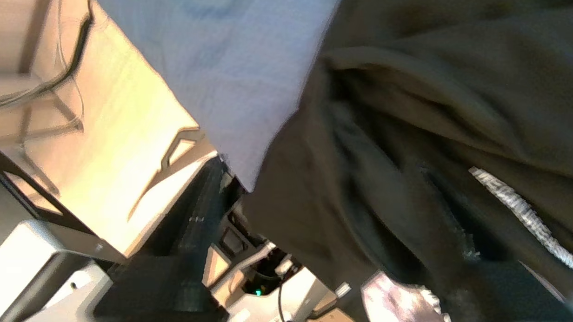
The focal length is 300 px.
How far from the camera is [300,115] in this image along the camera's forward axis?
0.676 feet

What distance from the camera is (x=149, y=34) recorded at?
276 mm

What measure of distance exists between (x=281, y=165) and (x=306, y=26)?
0.322 ft

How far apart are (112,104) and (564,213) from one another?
53.91 inches

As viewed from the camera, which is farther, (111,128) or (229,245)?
(111,128)

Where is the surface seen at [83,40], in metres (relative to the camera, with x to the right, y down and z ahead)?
(-0.784, -0.466, 1.161)

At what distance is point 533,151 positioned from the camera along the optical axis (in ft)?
0.48

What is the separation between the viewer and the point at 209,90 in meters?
0.26

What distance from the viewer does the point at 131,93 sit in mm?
1144

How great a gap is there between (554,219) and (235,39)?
231 millimetres

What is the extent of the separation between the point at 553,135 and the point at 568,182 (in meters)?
0.03

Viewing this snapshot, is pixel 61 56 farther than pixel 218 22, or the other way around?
pixel 61 56

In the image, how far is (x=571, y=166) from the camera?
0.14 meters

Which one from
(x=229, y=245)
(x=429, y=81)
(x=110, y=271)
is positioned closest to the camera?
(x=429, y=81)

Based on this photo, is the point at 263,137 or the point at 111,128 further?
the point at 111,128

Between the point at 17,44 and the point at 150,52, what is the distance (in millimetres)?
1369

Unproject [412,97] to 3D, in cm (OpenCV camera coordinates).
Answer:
(7.0, -3.5, 16.4)

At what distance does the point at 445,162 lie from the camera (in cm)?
17.2

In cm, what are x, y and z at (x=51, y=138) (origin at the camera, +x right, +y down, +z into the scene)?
(-111.1, -10.6, 142.1)

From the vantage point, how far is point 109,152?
1.29 meters

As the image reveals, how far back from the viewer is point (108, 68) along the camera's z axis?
115.6cm

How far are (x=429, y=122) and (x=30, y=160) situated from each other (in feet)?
6.43

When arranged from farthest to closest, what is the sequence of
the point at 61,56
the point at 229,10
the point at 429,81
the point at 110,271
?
the point at 61,56, the point at 110,271, the point at 229,10, the point at 429,81
